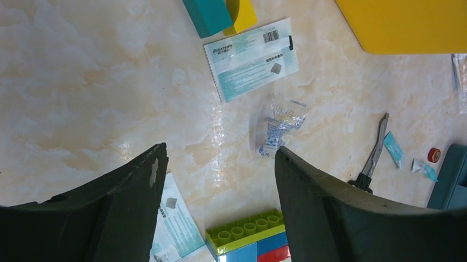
the small teal-headed packet at (392, 145) lateral displacement = right: 11 inches
gripper advance to level with the small teal-headed packet at (392, 145) = 6 inches
